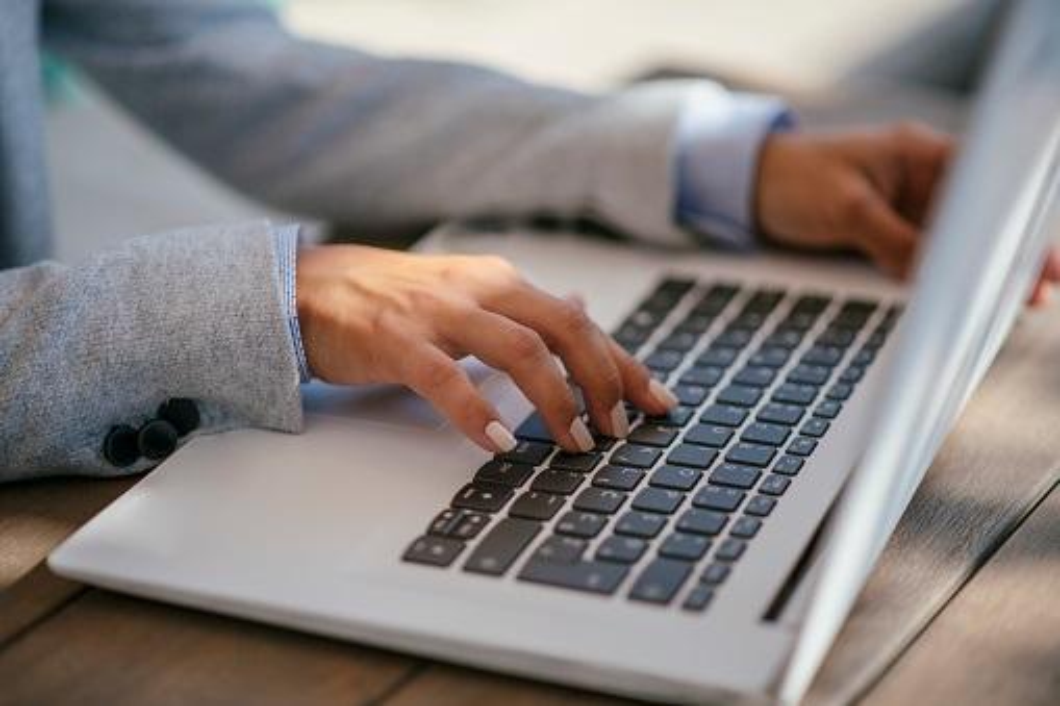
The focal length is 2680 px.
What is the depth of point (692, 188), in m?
1.40
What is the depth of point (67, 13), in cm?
153.3
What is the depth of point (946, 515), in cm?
111.9
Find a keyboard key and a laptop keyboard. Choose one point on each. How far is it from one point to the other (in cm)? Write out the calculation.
Keyboard key: pixel (575, 575), depth ~ 104.2 cm
Laptop keyboard: pixel (673, 459), depth ~ 113.0 cm
Offset in the image plane ~ 6.0 cm
Depth offset = 113.0 - 104.2 = 8.8 cm
Distance = sqrt(offset in the image plane**2 + depth offset**2) = sqrt(6.0**2 + 8.8**2) = 10.7 cm
